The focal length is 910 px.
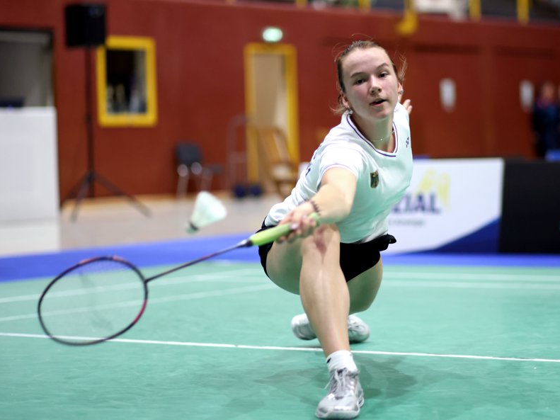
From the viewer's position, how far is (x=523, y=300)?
5298mm

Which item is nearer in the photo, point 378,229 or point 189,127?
point 378,229

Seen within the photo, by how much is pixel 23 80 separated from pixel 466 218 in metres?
9.09

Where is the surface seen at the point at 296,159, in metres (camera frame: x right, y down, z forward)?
(0.32, -0.98, 17.67)

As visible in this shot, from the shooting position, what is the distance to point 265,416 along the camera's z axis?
2994mm

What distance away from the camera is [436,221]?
7.63m

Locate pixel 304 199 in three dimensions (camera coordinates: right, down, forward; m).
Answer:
(0.09, -0.04, 3.36)

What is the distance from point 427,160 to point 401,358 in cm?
403

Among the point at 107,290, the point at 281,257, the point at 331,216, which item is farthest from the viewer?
the point at 107,290

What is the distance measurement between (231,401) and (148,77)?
1324cm

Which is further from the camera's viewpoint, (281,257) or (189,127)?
(189,127)

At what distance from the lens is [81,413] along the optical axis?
3054mm

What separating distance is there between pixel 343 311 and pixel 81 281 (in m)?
1.43

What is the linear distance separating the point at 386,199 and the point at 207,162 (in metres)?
13.5

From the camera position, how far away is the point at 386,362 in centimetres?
375

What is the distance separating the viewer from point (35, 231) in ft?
34.1

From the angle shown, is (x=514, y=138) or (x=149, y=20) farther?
(x=514, y=138)

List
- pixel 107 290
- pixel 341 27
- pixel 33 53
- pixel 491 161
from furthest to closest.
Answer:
pixel 341 27 > pixel 33 53 > pixel 491 161 > pixel 107 290

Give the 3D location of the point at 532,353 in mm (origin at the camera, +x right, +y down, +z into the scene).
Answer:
(1064, 607, 3845)

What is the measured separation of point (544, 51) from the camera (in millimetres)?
22150

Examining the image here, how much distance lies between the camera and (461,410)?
9.86ft

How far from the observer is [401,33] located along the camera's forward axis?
19266mm

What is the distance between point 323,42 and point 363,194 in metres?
15.4
